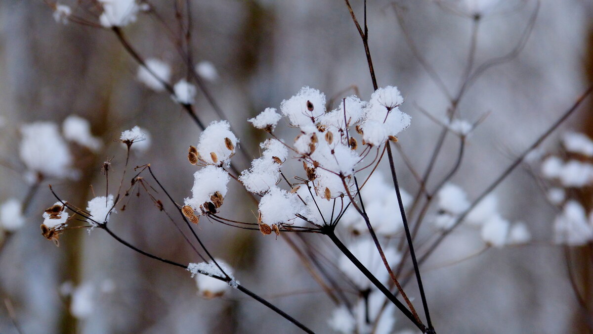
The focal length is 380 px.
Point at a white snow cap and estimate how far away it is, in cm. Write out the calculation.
Location: (368, 262)
Endpoints: (339, 266), (401, 256)
Span in pixels = sqrt((401 - 339)^2 + (266 - 256)^2) = 63 px
True span ≈ 2.7 cm
Depth = focal length * true span / span in pixels = 380 * 2.7 / 63 = 16.3 cm
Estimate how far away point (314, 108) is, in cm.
9.5
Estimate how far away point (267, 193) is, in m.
0.097
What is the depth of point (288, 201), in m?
0.094
